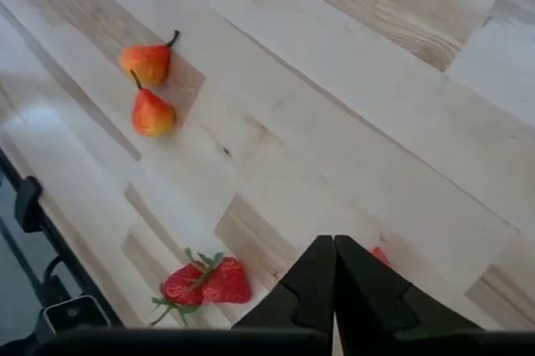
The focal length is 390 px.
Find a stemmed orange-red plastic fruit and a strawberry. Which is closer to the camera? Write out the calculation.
Stemmed orange-red plastic fruit: at (146, 59), depth ~ 29.4 cm
Strawberry: at (224, 287), depth ~ 25.7 cm
Compare the depths: 25.7 < 29.4
Closer to the camera: strawberry
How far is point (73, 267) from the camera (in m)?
0.386
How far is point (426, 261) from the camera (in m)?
0.214
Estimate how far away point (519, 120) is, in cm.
18.9
